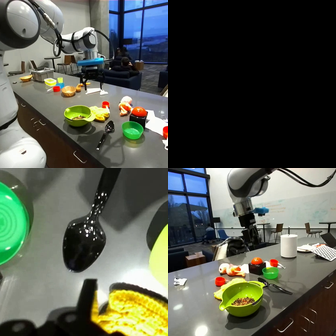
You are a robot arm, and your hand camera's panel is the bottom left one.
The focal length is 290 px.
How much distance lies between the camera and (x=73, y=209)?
1.450 feet

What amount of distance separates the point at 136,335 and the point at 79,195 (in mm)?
214

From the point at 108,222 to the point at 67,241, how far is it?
0.067 m

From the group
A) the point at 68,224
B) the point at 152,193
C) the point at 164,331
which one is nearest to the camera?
the point at 164,331

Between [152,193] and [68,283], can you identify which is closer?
[152,193]

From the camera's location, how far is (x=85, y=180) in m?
0.433

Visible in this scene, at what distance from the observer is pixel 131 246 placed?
0.431m

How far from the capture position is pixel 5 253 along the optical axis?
1.468ft

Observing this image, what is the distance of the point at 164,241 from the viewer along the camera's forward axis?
341 millimetres

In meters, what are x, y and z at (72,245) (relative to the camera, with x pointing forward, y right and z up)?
(0.433, -0.016, 0.010)

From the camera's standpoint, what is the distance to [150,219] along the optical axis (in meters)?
0.421

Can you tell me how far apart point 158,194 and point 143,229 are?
0.054 meters

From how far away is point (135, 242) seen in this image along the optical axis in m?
0.429

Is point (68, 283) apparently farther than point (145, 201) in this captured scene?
Yes

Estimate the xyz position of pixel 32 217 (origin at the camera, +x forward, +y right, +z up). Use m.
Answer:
(0.456, -0.075, 0.051)

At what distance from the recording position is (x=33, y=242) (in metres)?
0.459

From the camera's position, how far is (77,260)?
43.5cm

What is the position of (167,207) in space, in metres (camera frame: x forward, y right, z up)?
(0.415, 0.120, 0.064)

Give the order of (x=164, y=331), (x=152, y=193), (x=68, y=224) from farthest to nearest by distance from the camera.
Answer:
(x=68, y=224) → (x=152, y=193) → (x=164, y=331)

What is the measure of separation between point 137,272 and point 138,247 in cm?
3.7

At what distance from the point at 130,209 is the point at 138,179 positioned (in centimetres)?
4.4

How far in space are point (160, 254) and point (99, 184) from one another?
147mm
